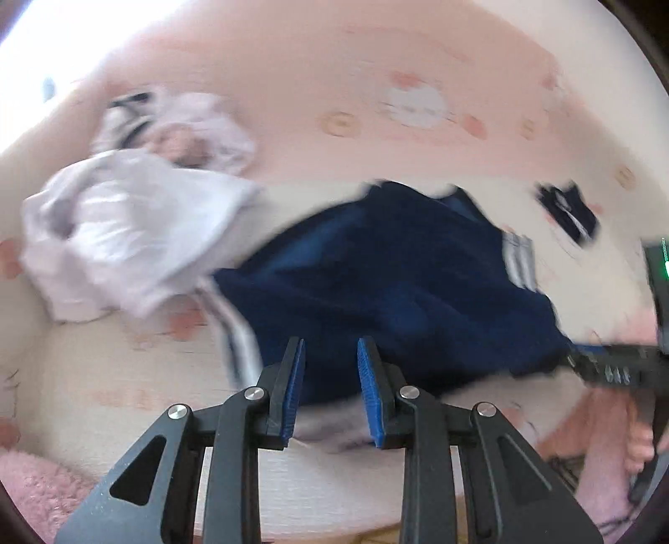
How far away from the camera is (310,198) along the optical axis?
0.325 metres

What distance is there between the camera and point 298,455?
0.156 metres

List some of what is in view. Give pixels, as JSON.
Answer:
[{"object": "shorts", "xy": [397, 272]}]

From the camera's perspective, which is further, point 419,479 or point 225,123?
point 225,123

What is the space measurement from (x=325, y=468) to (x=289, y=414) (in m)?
0.125

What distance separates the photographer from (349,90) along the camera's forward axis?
0.405 metres

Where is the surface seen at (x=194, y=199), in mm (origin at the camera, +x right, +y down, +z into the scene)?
(-159, -94, 262)

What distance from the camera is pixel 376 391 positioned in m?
0.077

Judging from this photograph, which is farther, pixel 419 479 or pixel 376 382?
pixel 376 382

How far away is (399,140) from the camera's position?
1.397 ft

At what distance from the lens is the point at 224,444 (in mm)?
50

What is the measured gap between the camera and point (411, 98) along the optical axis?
420 millimetres

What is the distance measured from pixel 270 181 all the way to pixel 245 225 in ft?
0.302

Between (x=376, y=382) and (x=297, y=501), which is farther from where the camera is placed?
(x=297, y=501)

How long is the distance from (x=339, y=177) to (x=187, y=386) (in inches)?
12.78

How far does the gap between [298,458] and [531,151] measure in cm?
75.9

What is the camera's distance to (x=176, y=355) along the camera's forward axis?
0.642ft

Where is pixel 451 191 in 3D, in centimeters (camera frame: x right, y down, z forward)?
(18.1, -13.4, 34.2)
